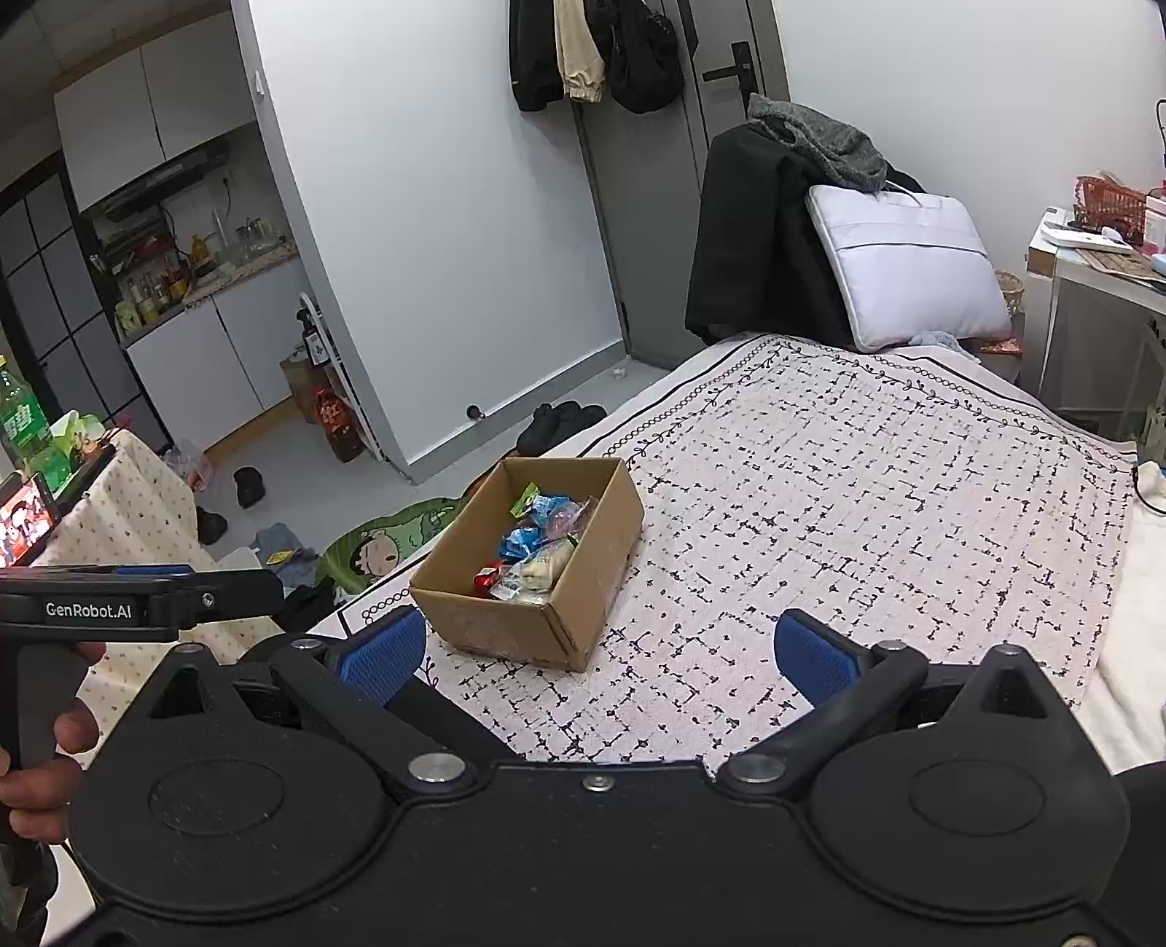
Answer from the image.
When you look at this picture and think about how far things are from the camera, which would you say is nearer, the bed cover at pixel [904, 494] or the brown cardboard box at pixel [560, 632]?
the brown cardboard box

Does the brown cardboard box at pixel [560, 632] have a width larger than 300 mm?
no

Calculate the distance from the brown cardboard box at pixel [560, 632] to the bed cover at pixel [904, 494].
around 15.2 in

